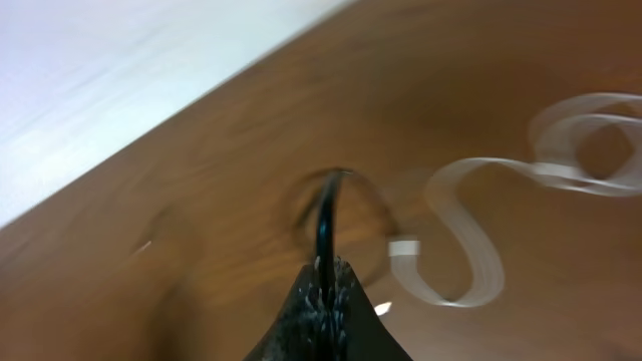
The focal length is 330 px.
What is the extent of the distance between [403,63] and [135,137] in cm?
49.9

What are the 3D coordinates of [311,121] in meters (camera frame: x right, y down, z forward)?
(-0.010, -0.084, 0.480)

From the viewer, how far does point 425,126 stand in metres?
0.41

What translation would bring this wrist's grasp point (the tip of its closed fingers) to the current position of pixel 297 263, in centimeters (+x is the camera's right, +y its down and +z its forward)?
(-2.7, 7.5, 33.2)

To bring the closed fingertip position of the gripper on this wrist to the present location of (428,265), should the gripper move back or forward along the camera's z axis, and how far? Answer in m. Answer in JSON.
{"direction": "forward", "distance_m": 0.272}

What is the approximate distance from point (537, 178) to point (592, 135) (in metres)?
0.07

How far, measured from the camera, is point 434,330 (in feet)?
1.14

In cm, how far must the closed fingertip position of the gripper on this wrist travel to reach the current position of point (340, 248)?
32.0

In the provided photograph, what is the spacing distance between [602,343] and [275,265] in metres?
0.35

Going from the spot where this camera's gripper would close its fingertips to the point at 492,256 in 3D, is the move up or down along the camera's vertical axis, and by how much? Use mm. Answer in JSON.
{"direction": "down", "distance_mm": 48}

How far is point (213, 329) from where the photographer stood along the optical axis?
0.45 m

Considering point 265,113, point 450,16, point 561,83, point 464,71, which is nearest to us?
point 561,83

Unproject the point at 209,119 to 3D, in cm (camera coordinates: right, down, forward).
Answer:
(-18.7, -10.2, 56.0)

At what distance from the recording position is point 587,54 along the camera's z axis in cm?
36.7

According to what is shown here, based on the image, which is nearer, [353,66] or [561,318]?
[561,318]

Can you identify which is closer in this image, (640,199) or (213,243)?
(640,199)

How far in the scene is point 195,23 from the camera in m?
0.46

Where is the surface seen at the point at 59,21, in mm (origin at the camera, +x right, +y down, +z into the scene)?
(-322, -197, 402)

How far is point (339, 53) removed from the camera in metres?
0.50

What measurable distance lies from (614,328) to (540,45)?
31.2 cm

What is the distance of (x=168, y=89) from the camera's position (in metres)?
0.54

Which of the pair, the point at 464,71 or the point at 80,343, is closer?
the point at 464,71

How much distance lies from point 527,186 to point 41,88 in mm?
654

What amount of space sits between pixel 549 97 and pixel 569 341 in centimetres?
25.6

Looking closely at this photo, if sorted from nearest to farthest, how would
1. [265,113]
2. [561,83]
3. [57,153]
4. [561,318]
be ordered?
[561,318], [561,83], [265,113], [57,153]

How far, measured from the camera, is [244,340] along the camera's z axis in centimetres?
42.4

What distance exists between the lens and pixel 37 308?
594mm
